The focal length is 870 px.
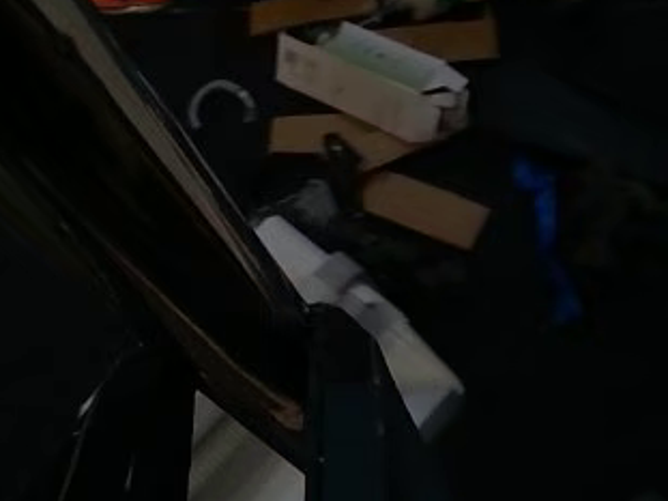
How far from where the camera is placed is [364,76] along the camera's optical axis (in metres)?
0.76

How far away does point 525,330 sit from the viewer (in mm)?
701

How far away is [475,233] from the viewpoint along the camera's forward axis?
28.97 inches

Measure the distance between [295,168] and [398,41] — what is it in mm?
146

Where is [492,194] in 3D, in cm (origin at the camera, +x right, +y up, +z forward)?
(13.6, 4.8, 74.7)

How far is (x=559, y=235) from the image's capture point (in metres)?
0.71

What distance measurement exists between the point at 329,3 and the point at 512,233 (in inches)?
11.36

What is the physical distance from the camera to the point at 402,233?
74.9cm

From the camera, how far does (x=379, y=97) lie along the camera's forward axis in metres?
0.76

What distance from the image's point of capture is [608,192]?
65.0 cm

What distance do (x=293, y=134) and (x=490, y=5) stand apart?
0.717ft

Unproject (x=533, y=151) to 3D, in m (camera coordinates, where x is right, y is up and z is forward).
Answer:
(0.171, 0.085, 0.746)

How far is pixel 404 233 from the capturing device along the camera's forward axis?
2.455 ft

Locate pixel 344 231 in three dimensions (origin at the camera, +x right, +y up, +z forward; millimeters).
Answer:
(9, 17, 752)

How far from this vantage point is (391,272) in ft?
2.41
